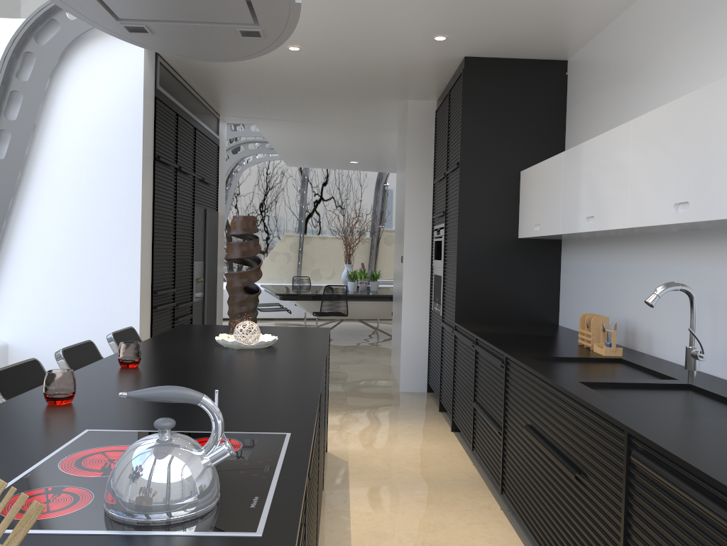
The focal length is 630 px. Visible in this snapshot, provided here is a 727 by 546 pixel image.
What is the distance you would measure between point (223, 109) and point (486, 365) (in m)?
4.43

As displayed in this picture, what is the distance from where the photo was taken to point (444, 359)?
17.7 feet

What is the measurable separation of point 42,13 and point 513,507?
14.8 ft

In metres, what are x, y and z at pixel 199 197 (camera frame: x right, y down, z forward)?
(-1.66, -0.76, 6.39)

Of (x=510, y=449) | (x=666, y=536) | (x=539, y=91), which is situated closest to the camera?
(x=666, y=536)

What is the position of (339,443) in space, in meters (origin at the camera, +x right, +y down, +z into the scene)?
(-0.17, 1.23, 4.52)

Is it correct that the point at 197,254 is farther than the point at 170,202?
Yes

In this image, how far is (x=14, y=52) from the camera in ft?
14.9

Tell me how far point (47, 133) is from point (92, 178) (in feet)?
1.54

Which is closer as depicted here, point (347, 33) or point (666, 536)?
point (666, 536)

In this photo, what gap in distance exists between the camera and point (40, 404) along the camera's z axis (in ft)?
6.57

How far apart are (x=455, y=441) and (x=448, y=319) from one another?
1.04 metres

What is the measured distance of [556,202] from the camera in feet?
13.2

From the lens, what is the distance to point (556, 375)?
8.99 feet

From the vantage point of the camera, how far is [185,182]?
5.84m

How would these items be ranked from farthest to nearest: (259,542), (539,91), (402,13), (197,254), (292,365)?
(197,254)
(539,91)
(402,13)
(292,365)
(259,542)

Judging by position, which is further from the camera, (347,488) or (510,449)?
(347,488)

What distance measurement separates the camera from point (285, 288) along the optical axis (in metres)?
10.7

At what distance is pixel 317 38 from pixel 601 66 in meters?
1.97

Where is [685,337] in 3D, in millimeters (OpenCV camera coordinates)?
(1589, 317, 3107)

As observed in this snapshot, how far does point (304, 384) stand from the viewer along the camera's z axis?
242cm

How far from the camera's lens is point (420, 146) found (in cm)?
625

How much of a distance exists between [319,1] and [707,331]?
284 centimetres
